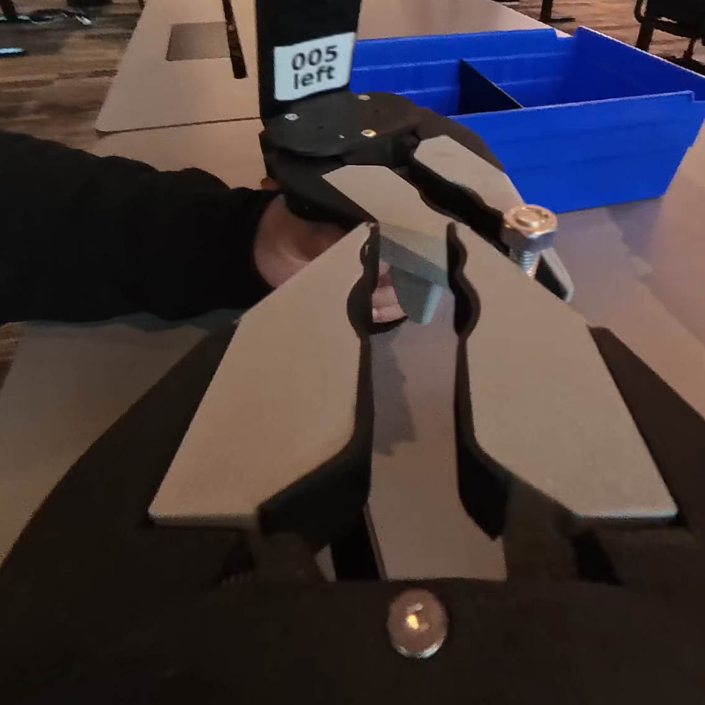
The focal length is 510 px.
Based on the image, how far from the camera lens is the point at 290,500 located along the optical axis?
70 mm

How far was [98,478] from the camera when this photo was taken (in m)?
0.075

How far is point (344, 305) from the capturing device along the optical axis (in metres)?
0.101

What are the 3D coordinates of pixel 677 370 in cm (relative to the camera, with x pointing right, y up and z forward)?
(19.4, -1.0, 28.4)

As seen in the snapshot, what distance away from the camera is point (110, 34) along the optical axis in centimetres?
375.2

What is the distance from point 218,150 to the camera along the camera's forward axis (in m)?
0.526

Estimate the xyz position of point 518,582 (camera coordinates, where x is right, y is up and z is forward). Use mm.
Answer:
(18, -24, 56)

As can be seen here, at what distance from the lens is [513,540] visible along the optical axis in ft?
0.250

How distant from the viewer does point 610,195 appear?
0.400 meters

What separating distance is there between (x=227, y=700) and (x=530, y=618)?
2.9 centimetres

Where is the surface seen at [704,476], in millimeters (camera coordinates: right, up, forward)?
(48, -16, 66)

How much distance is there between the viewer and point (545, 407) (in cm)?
7.7

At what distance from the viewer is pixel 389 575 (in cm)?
22.8
